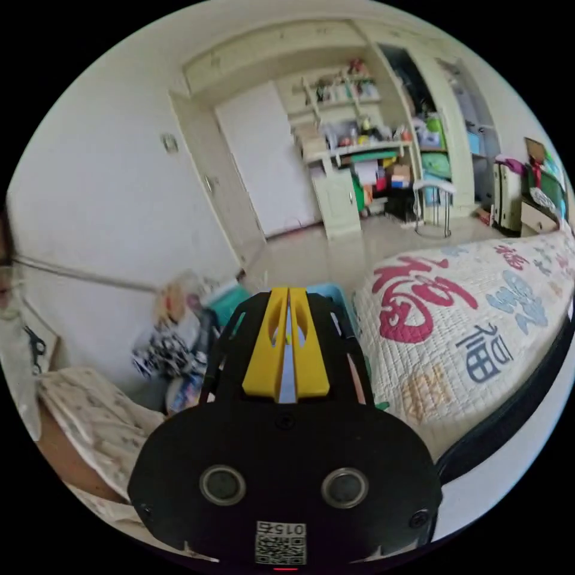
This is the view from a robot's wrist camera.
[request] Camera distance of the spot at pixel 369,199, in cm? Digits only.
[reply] 194.1
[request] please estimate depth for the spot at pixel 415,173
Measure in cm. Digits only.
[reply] 141.5
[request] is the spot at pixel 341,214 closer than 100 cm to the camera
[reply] no
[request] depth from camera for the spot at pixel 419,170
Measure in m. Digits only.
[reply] 1.356
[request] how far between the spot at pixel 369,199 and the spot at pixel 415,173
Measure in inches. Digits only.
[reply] 29.0
